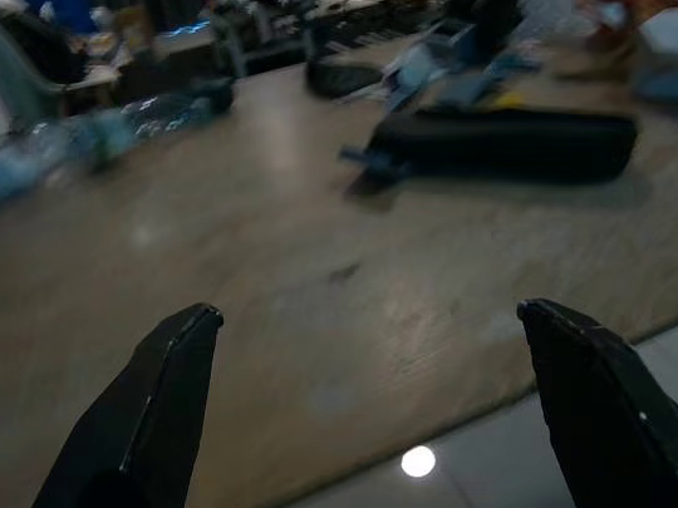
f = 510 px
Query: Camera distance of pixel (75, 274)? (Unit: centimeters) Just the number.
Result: 36.8
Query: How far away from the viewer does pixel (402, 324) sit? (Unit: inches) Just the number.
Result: 10.6
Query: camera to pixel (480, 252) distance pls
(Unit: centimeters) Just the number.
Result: 30.8
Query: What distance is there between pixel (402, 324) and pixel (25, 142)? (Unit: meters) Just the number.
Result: 0.483
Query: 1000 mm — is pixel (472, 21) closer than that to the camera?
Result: Yes
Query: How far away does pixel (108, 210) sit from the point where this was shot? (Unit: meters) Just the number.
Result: 0.450
